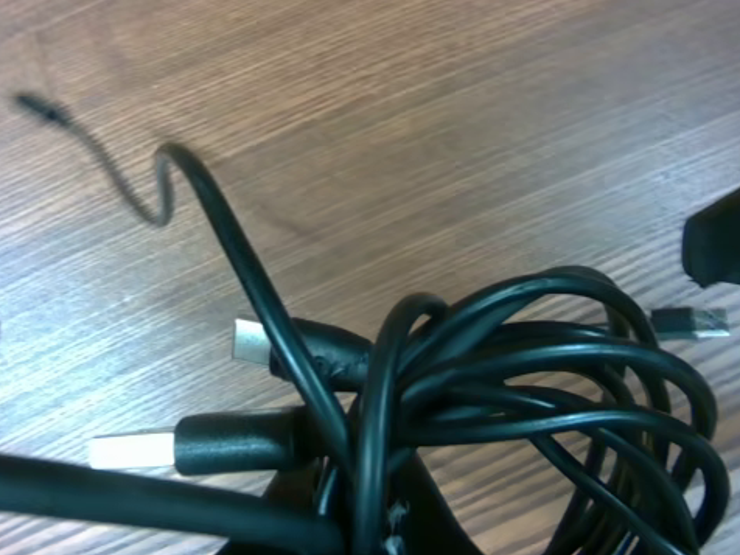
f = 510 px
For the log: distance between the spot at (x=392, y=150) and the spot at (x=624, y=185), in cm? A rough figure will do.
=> 12
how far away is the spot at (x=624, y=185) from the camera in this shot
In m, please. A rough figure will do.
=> 0.26
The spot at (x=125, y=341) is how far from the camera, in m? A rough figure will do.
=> 0.24
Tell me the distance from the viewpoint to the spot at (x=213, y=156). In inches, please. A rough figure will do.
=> 10
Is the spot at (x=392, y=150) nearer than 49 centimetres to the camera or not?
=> Yes.
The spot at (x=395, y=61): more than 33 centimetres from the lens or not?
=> No.
